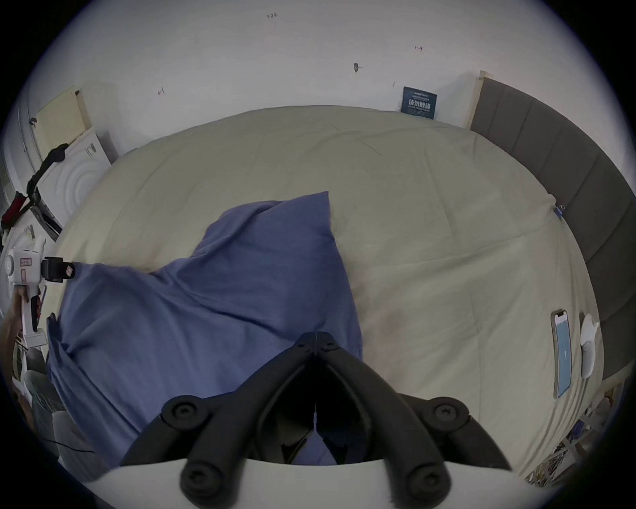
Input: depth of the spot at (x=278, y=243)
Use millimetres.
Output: around 193 millimetres
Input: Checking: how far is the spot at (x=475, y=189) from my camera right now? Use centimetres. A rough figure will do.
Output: around 26 centimetres
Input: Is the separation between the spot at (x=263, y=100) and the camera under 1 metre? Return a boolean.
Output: true
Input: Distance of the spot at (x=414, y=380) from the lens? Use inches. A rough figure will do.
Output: around 5 inches
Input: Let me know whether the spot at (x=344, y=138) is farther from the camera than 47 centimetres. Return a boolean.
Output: false
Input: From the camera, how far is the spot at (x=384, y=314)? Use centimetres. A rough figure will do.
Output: around 16 centimetres
